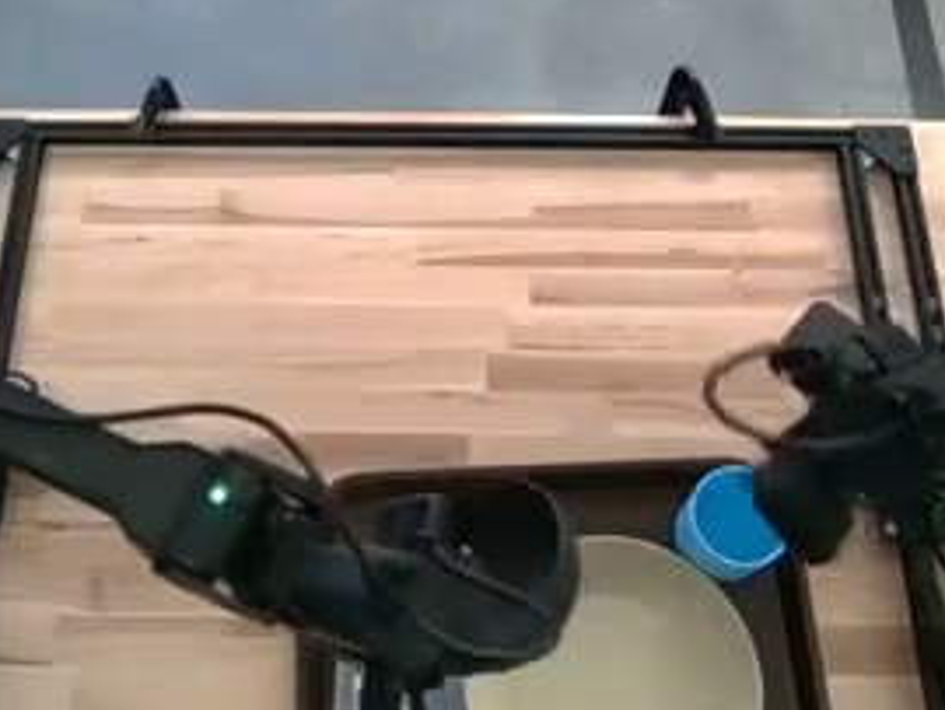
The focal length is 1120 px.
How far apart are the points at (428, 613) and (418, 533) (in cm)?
12.8
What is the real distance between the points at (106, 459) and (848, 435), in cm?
39.8
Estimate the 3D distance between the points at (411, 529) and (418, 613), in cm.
13.9
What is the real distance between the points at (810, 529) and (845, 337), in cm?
12.0
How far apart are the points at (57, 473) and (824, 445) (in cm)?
45.2
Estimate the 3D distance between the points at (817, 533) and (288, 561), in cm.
30.3
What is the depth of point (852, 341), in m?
0.676
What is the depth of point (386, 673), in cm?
69.8
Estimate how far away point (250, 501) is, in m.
0.609
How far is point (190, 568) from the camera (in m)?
0.587
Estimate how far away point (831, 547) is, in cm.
64.3
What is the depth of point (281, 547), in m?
0.608
